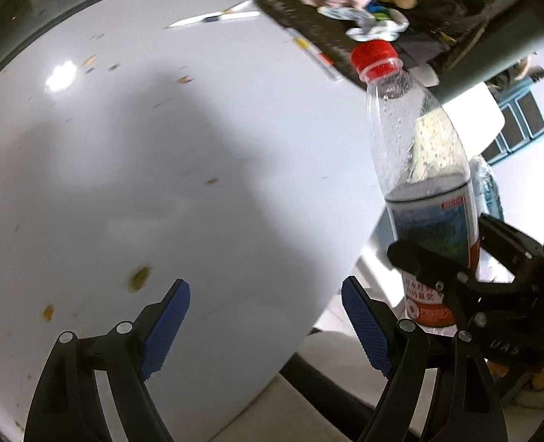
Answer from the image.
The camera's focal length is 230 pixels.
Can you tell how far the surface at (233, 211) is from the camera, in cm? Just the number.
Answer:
24.0
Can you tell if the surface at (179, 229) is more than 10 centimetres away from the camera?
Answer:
yep
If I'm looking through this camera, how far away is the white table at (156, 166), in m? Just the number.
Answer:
0.221
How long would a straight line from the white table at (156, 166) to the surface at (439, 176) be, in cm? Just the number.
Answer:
25.3
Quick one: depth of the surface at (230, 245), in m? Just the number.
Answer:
0.232
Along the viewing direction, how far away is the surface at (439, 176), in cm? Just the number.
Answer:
10.2
